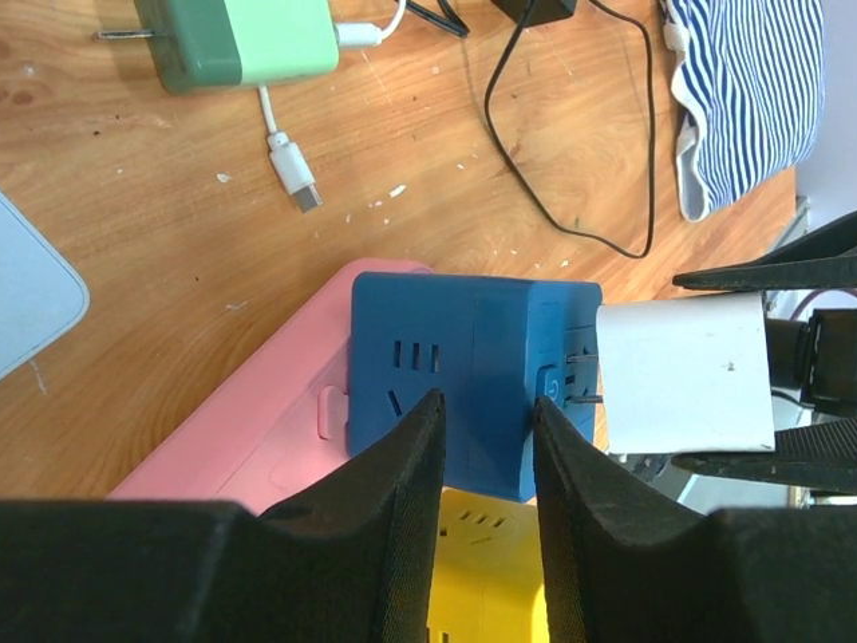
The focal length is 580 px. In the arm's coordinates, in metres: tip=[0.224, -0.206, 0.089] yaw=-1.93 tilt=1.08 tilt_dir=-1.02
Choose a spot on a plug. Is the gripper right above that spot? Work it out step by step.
Plug: pixel (228, 43)
Going straight down, the gripper lands at: (485, 399)
Offset right in the image ≈ -0.040 m
Offset up in the image ≈ 0.090 m
Image right, in the arm's axes = (cos(yaw), sin(yaw)) = (cos(-1.93), sin(-1.93)) = (-0.352, -0.936)
Image up, in the arm's axes = (-sin(yaw), cos(yaw)) = (0.936, -0.352)
Move = offset right · image right + offset up · image up = -0.040 · (-0.352, -0.936) + 0.090 · (0.936, -0.352) = (0.098, 0.006) m
Target = tip + move = (0.224, -0.206) + (0.098, 0.006) = (0.322, -0.200) m
Length of the move = √(0.098² + 0.006²) = 0.098 m
Lined up (within 0.02 m)? 0.098 ≥ 0.02, so no
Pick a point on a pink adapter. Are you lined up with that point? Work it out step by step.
Pink adapter: pixel (259, 442)
Going straight down, the gripper lands at: (485, 399)
Offset right in the image ≈ -0.039 m
Offset up in the image ≈ -0.013 m
Image right, in the arm's axes = (cos(yaw), sin(yaw)) = (cos(-1.93), sin(-1.93)) = (-0.352, -0.936)
Image up, in the arm's axes = (-sin(yaw), cos(yaw)) = (0.936, -0.352)
Move = offset right · image right + offset up · image up = -0.039 · (-0.352, -0.936) + (-0.013) · (0.936, -0.352) = (0.002, 0.041) m
Target = tip + move = (0.224, -0.206) + (0.002, 0.041) = (0.226, -0.165) m
Length of the move = √(0.002² + 0.041²) = 0.041 m
Lined up (within 0.02 m)? 0.041 ≥ 0.02, so no
